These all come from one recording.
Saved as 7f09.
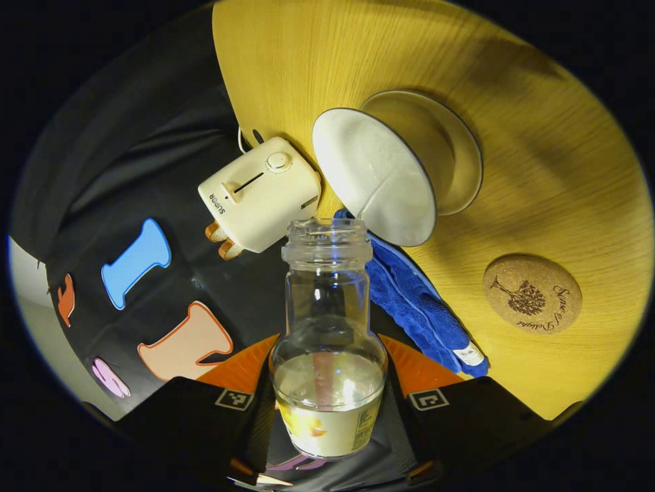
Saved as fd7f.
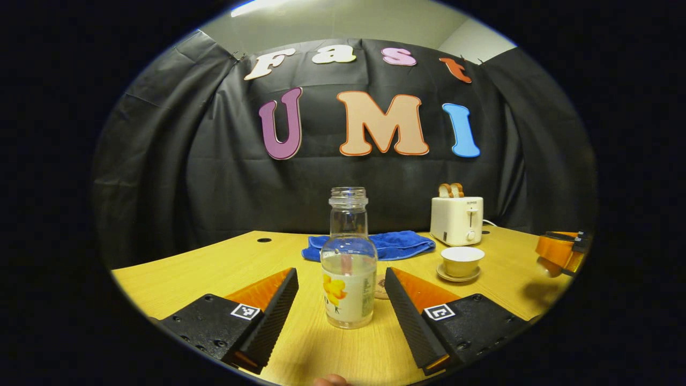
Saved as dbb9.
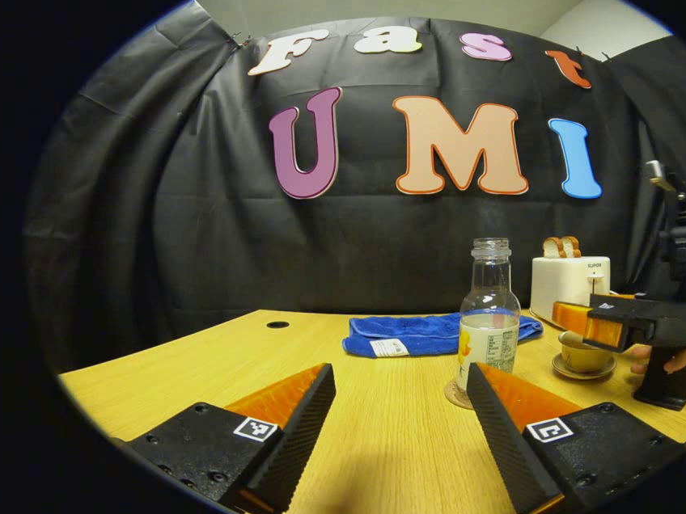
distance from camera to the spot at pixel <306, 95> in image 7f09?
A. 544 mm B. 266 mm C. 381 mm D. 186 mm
D
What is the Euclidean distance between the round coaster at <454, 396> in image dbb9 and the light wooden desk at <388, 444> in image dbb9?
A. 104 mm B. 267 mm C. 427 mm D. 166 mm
A
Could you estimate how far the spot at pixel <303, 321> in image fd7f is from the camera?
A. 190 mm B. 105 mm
A
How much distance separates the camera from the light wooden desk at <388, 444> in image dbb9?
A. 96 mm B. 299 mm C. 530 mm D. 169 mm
D
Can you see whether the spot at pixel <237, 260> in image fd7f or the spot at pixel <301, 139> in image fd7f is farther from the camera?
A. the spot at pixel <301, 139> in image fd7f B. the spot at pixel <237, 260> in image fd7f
A
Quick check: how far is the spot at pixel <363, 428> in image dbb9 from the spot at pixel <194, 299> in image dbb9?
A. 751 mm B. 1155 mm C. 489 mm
A
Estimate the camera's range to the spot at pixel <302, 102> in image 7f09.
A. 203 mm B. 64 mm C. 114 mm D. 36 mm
A
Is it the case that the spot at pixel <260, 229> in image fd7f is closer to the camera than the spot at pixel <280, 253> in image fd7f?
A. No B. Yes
A
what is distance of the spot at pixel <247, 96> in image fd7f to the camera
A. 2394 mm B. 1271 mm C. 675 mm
C
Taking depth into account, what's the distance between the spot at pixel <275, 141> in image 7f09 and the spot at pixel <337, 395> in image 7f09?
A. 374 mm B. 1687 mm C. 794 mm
A
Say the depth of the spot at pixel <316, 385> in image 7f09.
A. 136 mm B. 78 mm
B
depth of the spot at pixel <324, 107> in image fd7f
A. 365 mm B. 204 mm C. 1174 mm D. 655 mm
D
